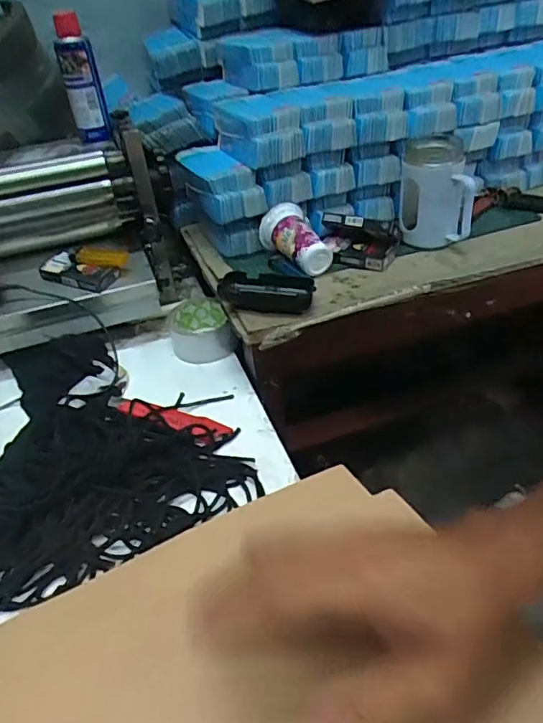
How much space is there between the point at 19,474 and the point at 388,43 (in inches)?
31.63

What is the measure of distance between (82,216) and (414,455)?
90.6 centimetres

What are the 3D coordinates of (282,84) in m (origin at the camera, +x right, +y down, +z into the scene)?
(0.017, -0.411, 0.803)

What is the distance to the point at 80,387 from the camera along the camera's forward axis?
0.659 metres

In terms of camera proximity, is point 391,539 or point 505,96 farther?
point 505,96

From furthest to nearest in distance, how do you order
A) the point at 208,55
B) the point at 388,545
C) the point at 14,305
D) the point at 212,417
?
the point at 208,55 → the point at 14,305 → the point at 212,417 → the point at 388,545

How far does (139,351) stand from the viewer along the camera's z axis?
74.7 centimetres

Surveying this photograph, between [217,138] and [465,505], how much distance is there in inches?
40.67

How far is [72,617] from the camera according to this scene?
1.090 ft

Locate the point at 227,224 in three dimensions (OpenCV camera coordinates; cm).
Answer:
(-5.9, -18.4, 72.5)

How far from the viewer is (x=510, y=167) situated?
0.827 meters

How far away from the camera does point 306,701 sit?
287mm

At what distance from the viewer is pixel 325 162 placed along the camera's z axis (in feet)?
2.377

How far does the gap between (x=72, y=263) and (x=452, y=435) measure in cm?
91.2

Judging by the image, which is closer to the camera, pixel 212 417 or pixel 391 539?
pixel 391 539

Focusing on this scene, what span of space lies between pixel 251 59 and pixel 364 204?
10.98 inches

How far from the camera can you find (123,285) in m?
0.702

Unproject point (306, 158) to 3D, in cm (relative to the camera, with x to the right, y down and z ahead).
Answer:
(4.6, -26.7, 71.2)

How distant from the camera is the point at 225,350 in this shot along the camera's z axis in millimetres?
709

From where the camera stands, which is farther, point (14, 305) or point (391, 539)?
point (14, 305)

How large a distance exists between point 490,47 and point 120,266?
0.695 m

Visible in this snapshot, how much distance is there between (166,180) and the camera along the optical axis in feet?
2.426

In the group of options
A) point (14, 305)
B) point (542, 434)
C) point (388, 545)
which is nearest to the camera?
point (388, 545)
